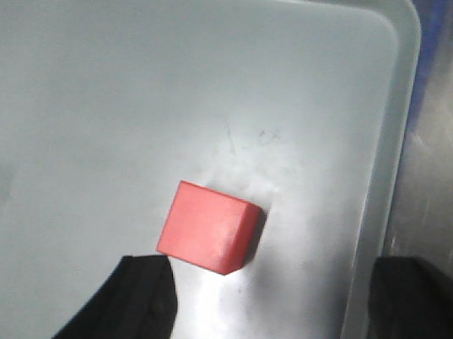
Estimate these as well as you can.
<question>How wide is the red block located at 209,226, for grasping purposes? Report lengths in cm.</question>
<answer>4.1 centimeters</answer>
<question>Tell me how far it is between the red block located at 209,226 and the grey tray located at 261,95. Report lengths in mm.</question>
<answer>88 millimeters</answer>
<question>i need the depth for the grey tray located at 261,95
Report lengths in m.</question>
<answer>0.241 meters</answer>
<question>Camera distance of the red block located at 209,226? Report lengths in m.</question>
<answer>0.192 meters</answer>
